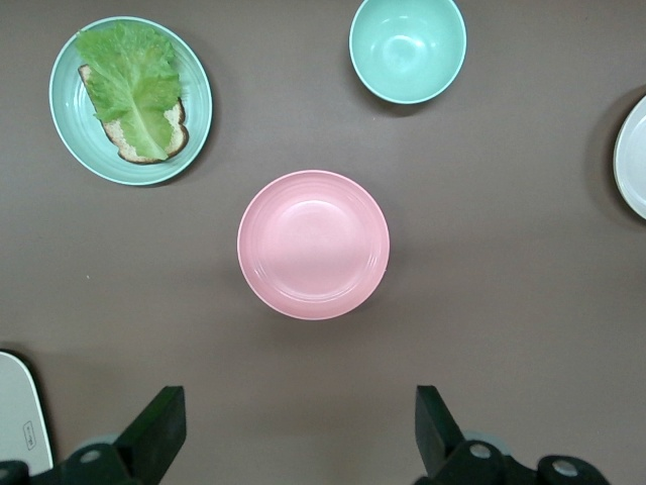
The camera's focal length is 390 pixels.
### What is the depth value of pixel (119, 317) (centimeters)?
54.8 cm

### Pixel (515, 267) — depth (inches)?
21.2 in

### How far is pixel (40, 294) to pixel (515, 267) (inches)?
26.1 in

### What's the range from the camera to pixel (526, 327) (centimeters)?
55.2 cm

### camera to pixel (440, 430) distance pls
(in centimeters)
11.7 cm

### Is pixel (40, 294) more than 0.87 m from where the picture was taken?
Nope

